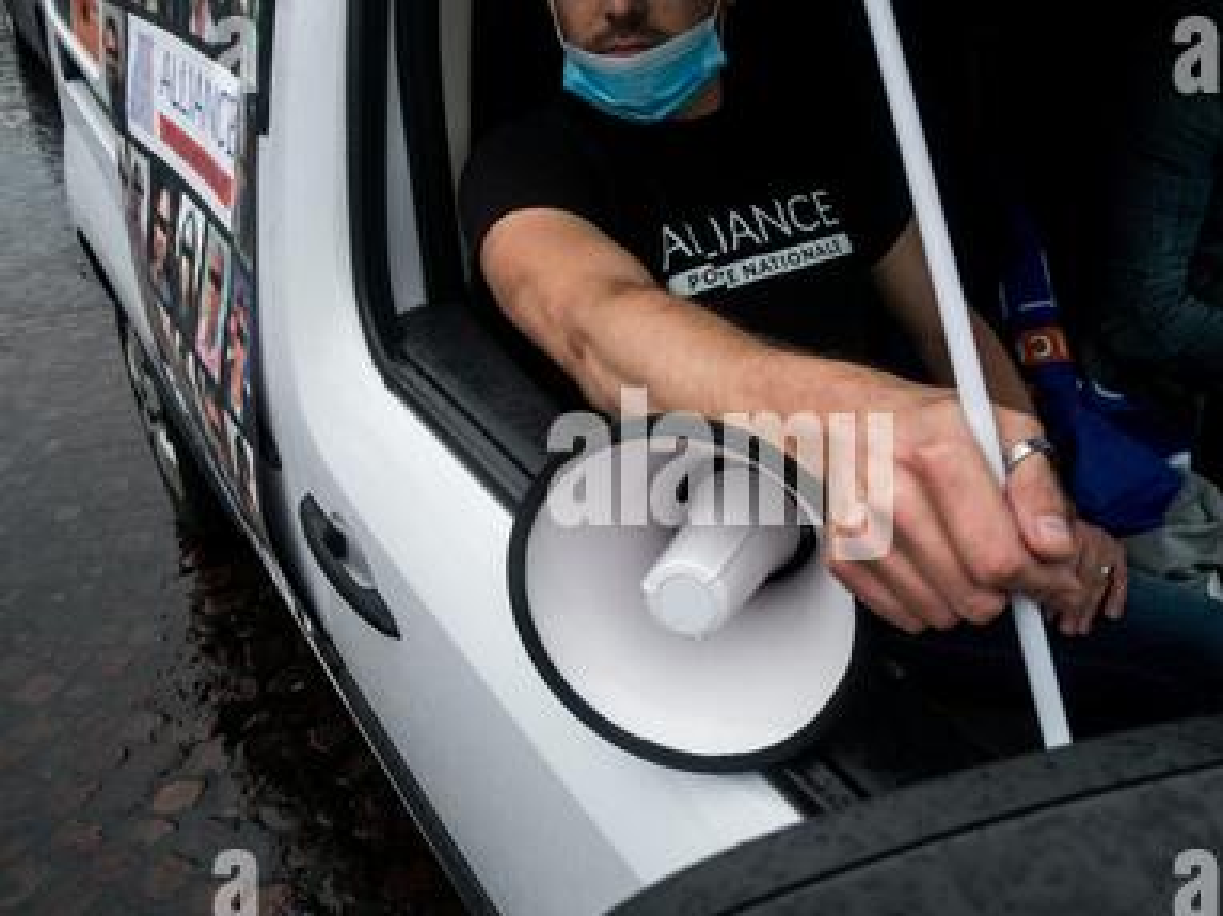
Question: What's the actual width across the white megaphone? Roughly is fine. Spell it out.
Answer: twenty-three centimetres

